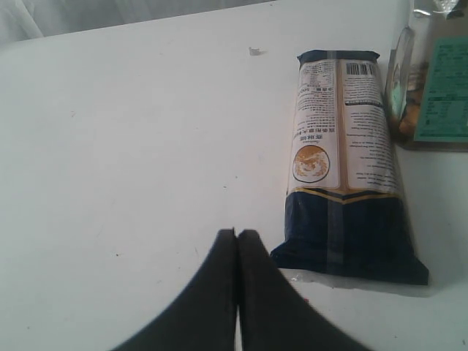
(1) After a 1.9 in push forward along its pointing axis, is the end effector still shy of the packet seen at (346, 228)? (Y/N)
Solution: Y
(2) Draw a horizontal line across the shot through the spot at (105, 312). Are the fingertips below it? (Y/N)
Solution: N
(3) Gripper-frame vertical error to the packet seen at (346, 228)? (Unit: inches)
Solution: 2.2 in down
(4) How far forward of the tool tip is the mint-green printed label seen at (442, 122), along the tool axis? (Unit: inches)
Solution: 7.3 in
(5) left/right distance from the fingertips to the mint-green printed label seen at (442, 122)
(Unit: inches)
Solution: 6.6 in to the right
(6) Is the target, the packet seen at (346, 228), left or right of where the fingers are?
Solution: Right
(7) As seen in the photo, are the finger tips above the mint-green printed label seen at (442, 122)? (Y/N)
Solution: N
